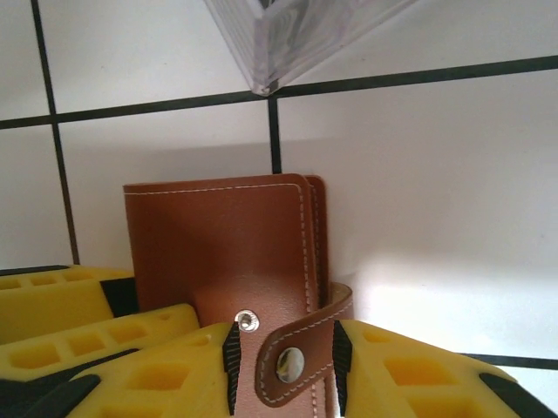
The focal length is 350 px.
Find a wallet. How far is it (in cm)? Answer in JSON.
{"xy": [229, 247], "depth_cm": 12.1}
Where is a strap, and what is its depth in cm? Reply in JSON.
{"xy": [309, 334], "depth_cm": 10.3}
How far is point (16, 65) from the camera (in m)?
0.151
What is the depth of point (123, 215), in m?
0.150
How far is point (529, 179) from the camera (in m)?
0.111
